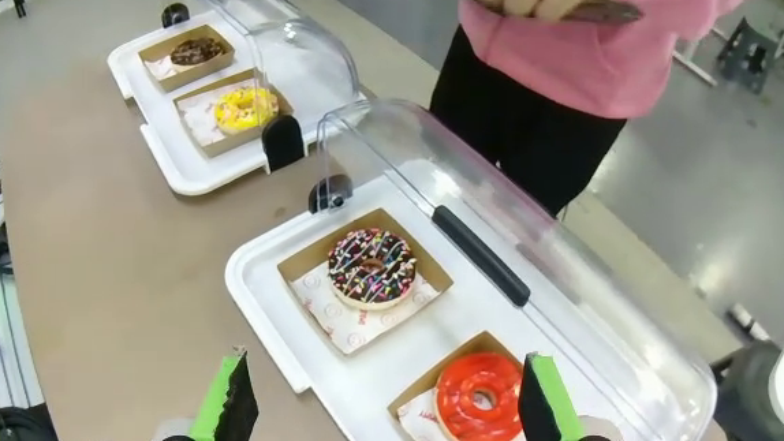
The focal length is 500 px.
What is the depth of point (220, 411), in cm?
10.8
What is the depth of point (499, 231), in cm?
35.9
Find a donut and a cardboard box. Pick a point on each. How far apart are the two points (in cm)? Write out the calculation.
Donut: at (370, 264), depth ≈ 52.3 cm
Cardboard box: at (186, 75), depth ≈ 74.7 cm
Difference across the image ≈ 42.2 cm
Depth difference = 74.7 − 52.3 = 22.4 cm
Total distance = √(difference across the image² + depth difference²) = √(42.2² + 22.4²) = 47.8 cm
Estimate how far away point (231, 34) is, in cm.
84.9
